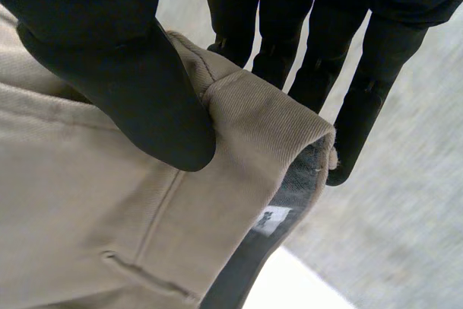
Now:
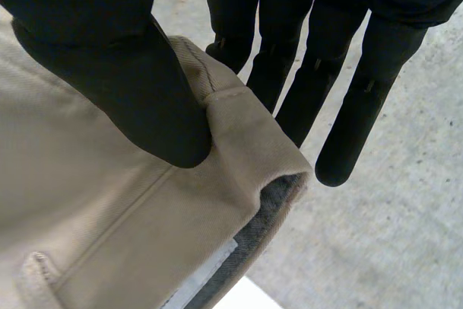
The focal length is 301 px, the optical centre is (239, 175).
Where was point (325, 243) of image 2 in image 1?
[360, 224]
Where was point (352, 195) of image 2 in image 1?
[385, 182]
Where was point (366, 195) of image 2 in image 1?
[398, 181]
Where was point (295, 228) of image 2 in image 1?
[332, 211]
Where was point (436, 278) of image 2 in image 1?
[461, 255]
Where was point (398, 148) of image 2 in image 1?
[429, 139]
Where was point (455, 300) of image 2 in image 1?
out of view
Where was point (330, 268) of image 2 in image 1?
[364, 245]
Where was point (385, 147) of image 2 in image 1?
[416, 138]
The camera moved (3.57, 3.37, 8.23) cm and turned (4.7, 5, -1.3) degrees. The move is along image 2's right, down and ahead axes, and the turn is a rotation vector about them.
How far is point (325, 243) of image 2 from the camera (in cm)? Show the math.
In image 1: (360, 224)
Lens distortion: small
With the camera's turn undone = (360, 224) rotated by (-4.7, -5, 1.3) degrees = (331, 250)
Shift in y = 250 - 243 = 7 px, too small to triangulate
Estimated depth: about 56.2 cm
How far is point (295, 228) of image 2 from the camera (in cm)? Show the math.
In image 1: (332, 211)
Lens distortion: small
With the camera's turn undone = (332, 211) rotated by (-4.7, -5, 1.3) degrees = (304, 237)
Shift in x = 304 - 295 = 9 px, too small to triangulate
Estimated depth: about 58.3 cm
